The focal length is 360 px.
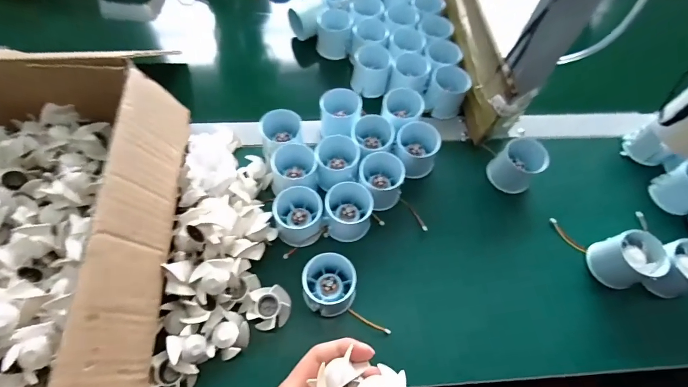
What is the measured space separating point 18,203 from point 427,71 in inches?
19.95

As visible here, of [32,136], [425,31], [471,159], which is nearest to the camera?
[32,136]

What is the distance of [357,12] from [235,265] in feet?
1.413

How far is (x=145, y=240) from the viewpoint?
0.333m

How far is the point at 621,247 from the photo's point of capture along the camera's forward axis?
0.384 m

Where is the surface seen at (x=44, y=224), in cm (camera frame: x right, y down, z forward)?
(-30.1, 3.1, 36.2)

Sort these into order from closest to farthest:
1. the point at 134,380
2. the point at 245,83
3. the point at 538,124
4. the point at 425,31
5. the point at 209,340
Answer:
the point at 134,380 < the point at 209,340 < the point at 425,31 < the point at 538,124 < the point at 245,83

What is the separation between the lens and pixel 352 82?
0.542 m

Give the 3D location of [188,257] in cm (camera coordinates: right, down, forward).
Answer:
(-16.3, 6.7, 37.7)

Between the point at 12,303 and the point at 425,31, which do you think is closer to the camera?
the point at 12,303

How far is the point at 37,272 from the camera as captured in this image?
1.187 ft

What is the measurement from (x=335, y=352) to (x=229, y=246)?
170 mm

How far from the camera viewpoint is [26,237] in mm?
347

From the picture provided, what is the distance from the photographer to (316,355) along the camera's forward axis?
274 millimetres

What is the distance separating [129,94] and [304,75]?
0.653 metres

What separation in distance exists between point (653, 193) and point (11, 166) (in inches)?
30.15

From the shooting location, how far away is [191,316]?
350mm

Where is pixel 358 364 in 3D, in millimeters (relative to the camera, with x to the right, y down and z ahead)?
(11, 126, 265)

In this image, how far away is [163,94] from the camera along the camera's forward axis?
0.395 meters

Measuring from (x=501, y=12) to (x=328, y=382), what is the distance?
2.756 ft

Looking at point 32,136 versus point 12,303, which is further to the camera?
point 32,136

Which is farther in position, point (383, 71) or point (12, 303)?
point (383, 71)

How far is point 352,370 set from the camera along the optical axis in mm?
262
